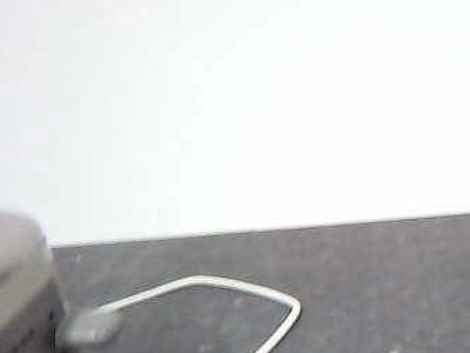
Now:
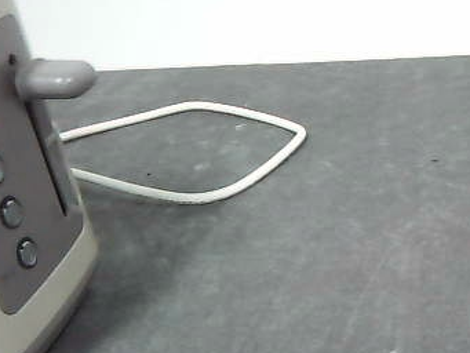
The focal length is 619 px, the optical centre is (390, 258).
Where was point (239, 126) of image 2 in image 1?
[238, 301]
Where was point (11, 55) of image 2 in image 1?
[51, 312]
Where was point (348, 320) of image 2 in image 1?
out of view
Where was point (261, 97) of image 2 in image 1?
[257, 267]
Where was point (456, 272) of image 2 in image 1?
out of view
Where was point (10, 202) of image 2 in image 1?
out of view
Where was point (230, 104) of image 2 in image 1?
[229, 276]
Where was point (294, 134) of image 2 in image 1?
[289, 308]
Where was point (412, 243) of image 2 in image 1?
out of view
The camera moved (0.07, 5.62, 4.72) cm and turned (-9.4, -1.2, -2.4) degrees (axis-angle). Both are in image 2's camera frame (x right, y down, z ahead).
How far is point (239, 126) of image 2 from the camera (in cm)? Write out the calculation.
Same point in image 1: (238, 301)
Lens distortion: small
With the camera's turn undone = (238, 301) rotated by (9.4, 1.2, 2.4) degrees = (252, 193)
Shift in y = 193 − 126 = 67 px
Pixels from centre = 193 − 258 = -65 px
Depth = (focal length × move down − pixels from centre × move ahead) / shift = (619 × 5.62 − (-65) × 4.72) / 67 = (3478.78 − (-306.8)) / 67 = 3785.58 / 67 = 56.5 cm
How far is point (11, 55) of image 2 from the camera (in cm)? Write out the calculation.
Same point in image 1: (51, 312)
Lens distortion: small
With the camera's turn undone = (51, 312) rotated by (9.4, 1.2, 2.4) degrees = (68, 196)
Shift in y = 196 − 55 = 141 px
Pixels from centre = 196 − 258 = -62 px
Depth = (focal length × move down − pixels from centre × move ahead) / shift = (619 × 5.62 − (-62) × 4.72) / 141 = (3478.78 − (-292.64)) / 141 = 3771.42 / 141 = 26.7 cm
